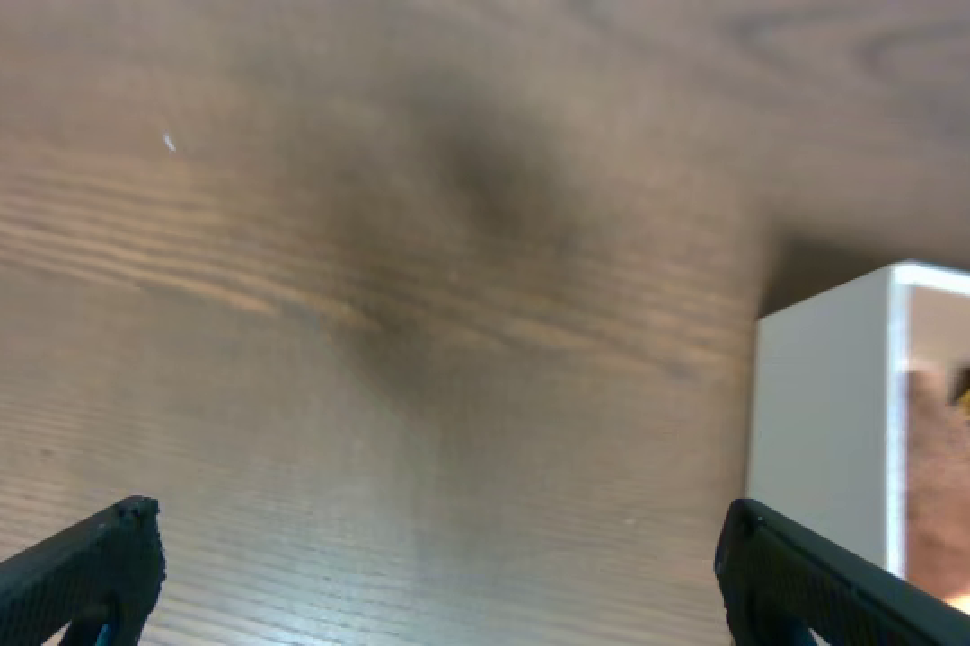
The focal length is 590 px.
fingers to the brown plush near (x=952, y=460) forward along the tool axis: 0.121 m
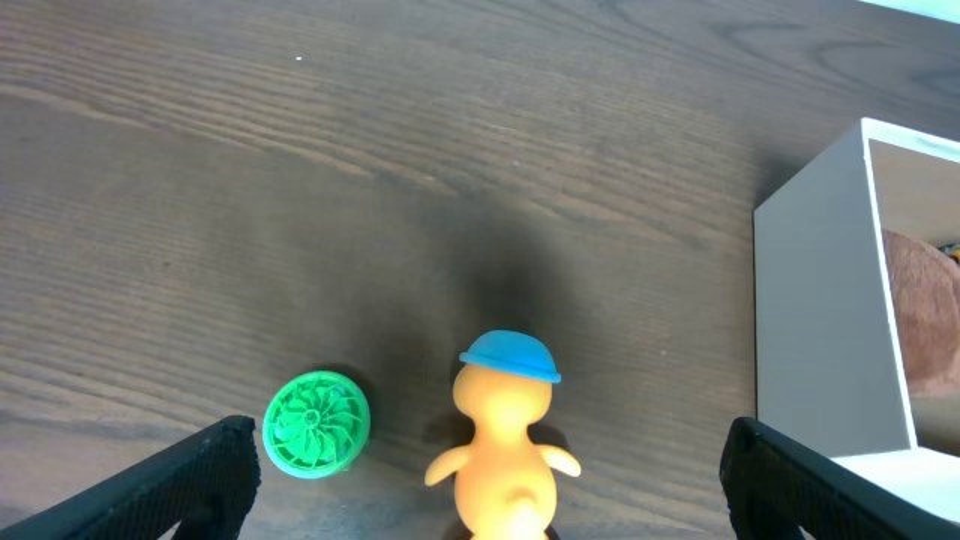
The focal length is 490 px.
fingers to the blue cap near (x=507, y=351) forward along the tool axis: 0.134 m
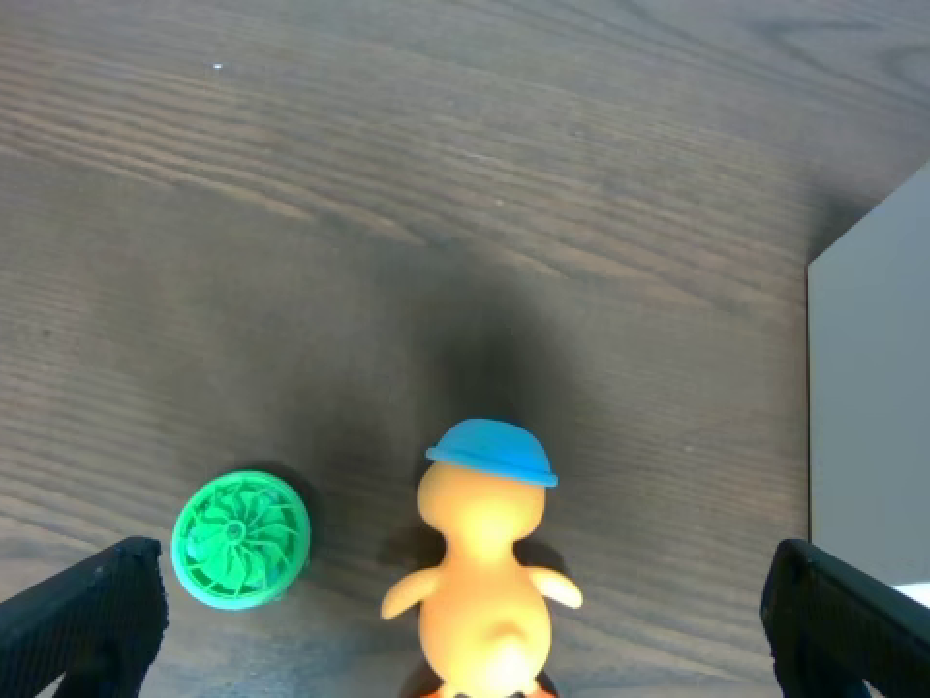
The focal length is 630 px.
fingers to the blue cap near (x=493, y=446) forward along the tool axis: 0.135 m
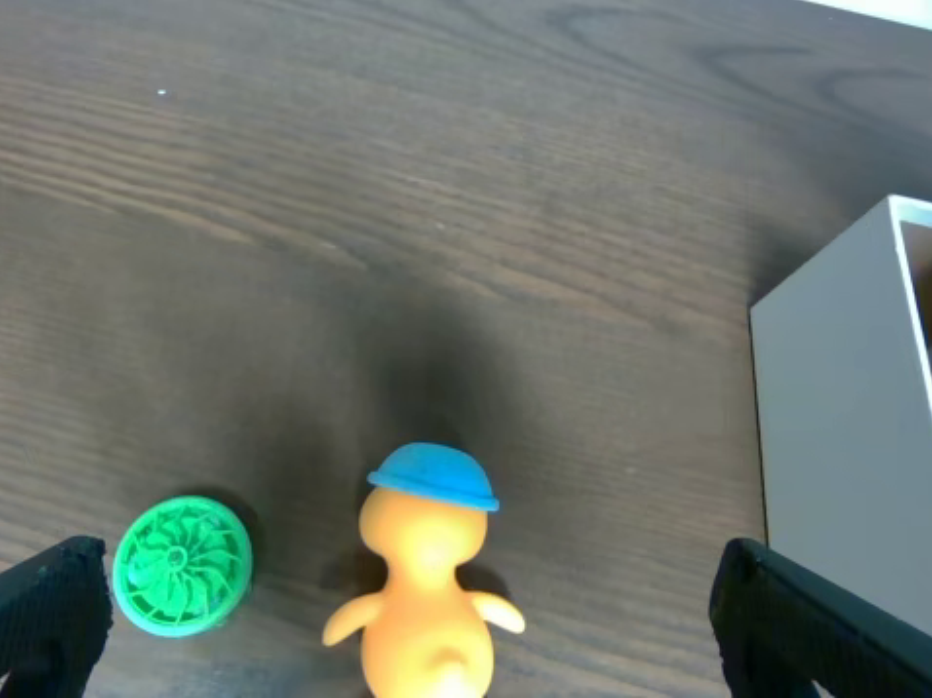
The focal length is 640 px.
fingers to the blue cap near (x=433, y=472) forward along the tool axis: 0.132 m
